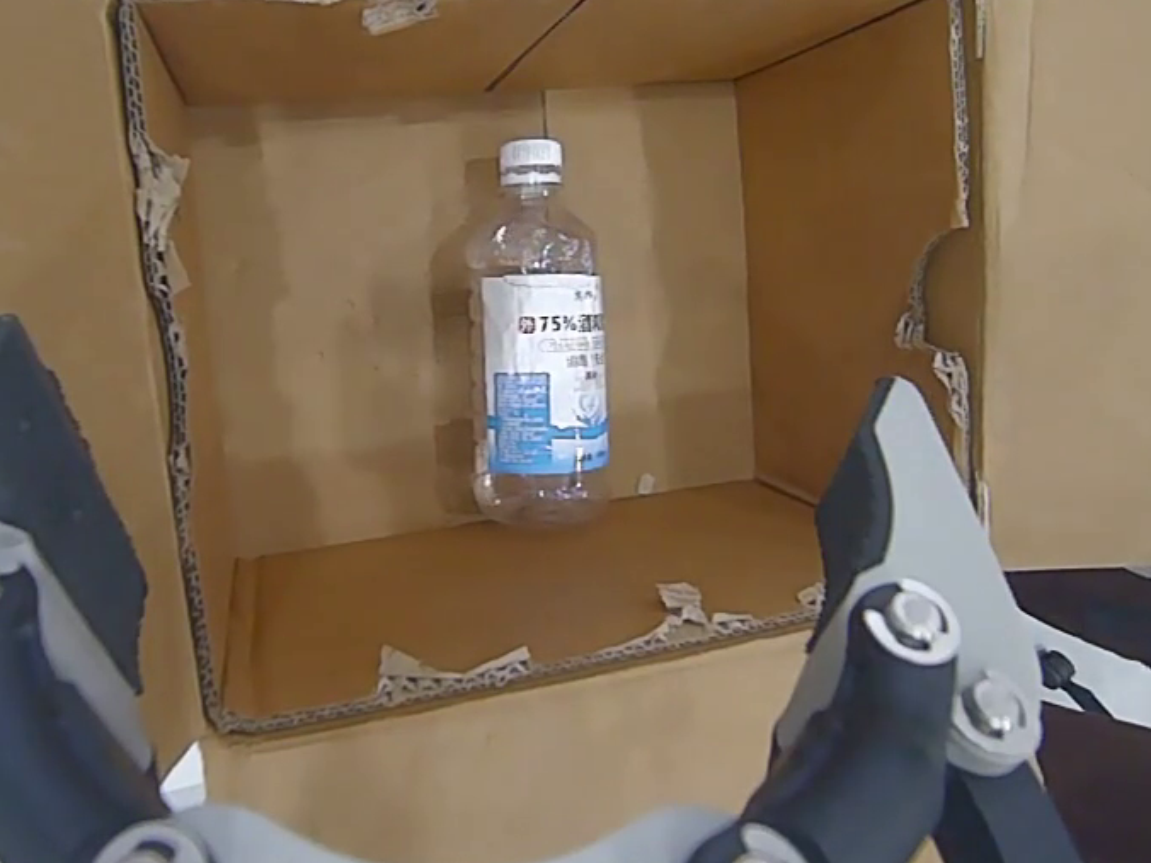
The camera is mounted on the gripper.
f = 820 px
Query: the move from the printed label at x=544, y=346 to the bottle at x=535, y=271 in camera left/right, up/down, forward/back? [inches] Use signs: + is right and down and forward.
Result: (-0.2, -1.3, 0.0)
Query: Quick check: is the bottle more than 1 inch wide? (yes/no)
Result: yes
Query: Considering the gripper fingers open to 4 inches, is the printed label narrow enough to fit between them? (yes/no)
Result: yes
